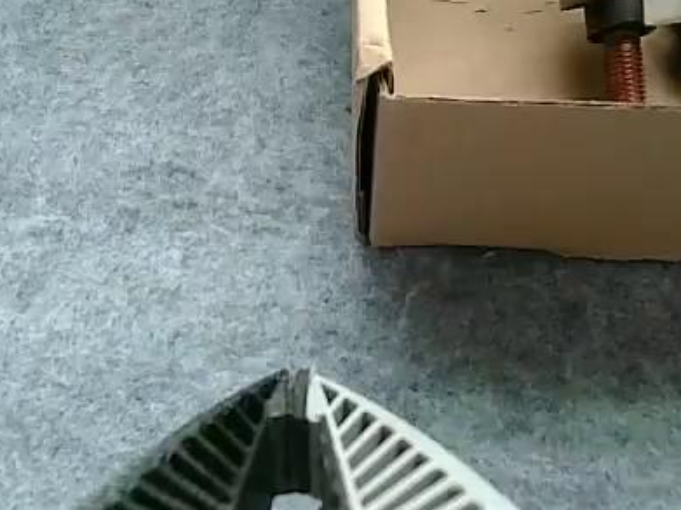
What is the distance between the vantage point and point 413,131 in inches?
5.50

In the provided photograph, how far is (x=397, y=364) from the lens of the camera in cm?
17.0

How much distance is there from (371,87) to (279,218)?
55 millimetres

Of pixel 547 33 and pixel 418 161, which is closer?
pixel 418 161

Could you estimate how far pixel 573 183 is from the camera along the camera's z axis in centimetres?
15.5

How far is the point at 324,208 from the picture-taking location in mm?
184

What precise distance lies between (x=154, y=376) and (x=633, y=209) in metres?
0.105

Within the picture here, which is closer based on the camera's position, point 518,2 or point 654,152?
point 654,152

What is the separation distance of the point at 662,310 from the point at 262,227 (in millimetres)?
93

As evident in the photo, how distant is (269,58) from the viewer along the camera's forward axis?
0.203m

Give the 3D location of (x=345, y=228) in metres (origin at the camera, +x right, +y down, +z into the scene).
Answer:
(0.001, -0.006, 0.182)

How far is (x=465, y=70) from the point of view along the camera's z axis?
0.661 feet

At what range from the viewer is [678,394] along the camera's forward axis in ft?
0.568

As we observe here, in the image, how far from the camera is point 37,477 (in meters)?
0.155

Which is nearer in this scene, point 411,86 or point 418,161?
point 418,161

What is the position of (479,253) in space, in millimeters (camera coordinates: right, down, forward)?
(32, 0, 183)

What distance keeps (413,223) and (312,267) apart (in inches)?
1.01

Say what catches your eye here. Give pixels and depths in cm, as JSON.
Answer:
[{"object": "box", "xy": [615, 176], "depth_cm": 15.3}]
